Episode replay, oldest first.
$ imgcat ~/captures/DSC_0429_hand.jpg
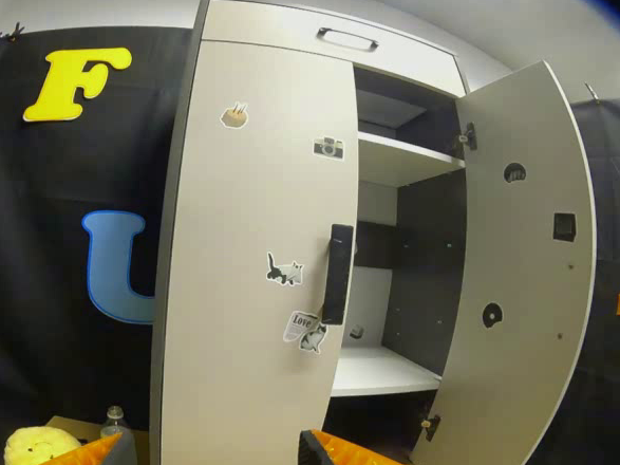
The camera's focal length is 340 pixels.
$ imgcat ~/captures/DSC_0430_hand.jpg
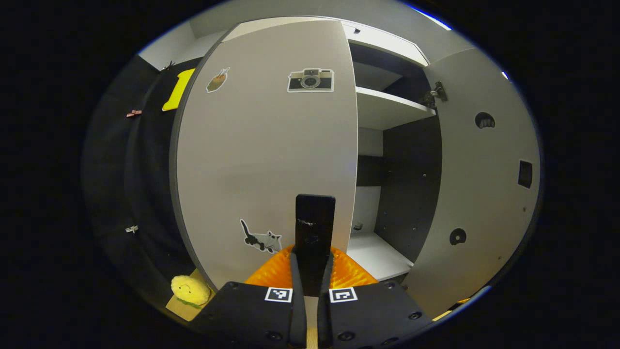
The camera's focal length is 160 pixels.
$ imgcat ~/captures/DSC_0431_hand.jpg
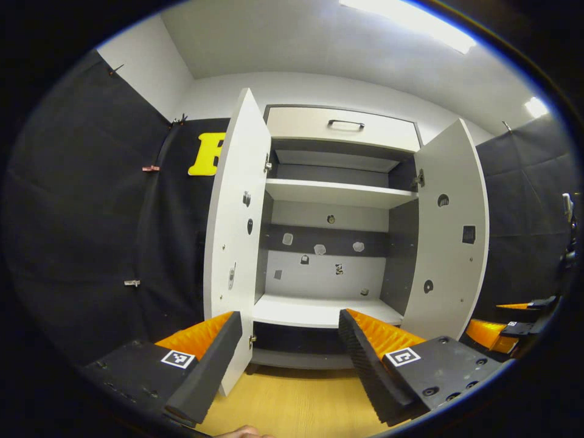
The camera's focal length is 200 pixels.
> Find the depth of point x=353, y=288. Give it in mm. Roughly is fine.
Looks like 605 millimeters.
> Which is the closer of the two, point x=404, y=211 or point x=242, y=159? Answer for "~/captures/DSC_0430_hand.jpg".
It's point x=242, y=159.
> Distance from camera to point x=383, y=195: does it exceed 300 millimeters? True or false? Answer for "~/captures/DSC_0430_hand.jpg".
true
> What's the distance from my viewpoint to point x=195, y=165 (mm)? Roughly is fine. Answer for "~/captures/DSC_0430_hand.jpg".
About 153 millimeters from the camera.
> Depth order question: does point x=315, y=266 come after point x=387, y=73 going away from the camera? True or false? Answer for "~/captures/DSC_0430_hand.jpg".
false
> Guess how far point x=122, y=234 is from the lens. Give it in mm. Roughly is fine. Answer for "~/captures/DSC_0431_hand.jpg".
Point x=122, y=234 sits about 725 millimeters away.
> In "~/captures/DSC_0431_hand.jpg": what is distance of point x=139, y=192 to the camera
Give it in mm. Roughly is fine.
Point x=139, y=192 sits about 771 millimeters away.
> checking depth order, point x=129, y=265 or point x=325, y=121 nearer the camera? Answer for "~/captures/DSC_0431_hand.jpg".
I'd say point x=325, y=121.
